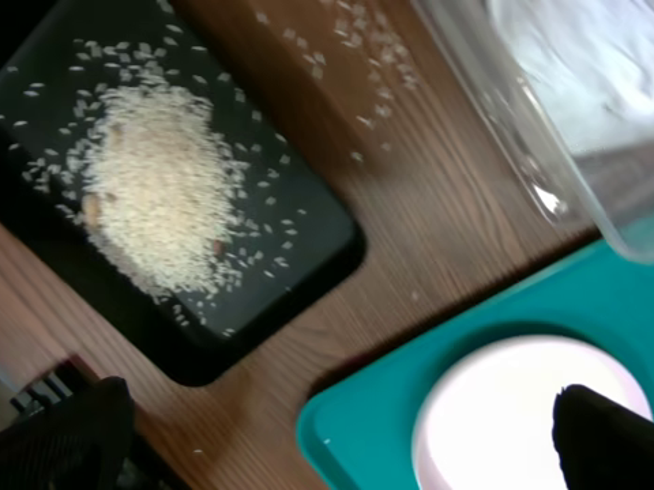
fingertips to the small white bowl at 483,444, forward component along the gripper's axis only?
0.191 metres.
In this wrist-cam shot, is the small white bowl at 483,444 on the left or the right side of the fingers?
Right.
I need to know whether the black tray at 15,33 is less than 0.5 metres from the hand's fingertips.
Yes.
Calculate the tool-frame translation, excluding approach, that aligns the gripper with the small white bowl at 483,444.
Right by 0.116 metres, down by 0.243 metres.
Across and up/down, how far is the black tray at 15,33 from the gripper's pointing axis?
Left by 0.219 metres, up by 0.071 metres.
